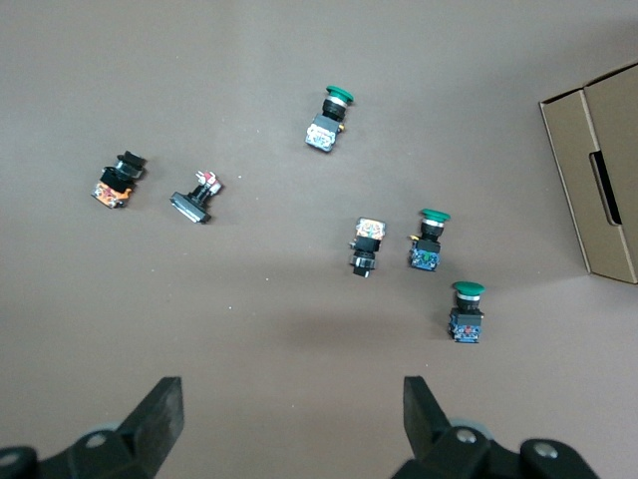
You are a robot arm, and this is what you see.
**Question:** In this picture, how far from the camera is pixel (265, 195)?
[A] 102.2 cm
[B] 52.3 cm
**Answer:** B

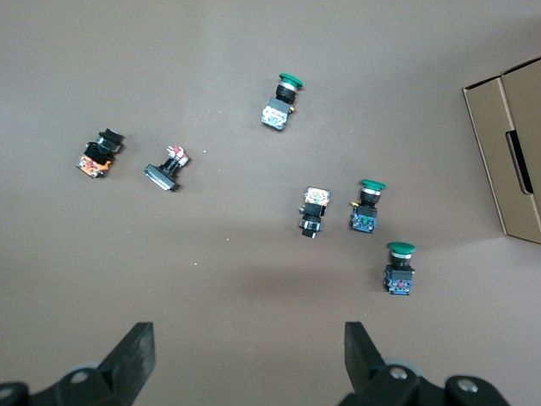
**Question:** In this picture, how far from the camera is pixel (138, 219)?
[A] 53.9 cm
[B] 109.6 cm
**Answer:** A

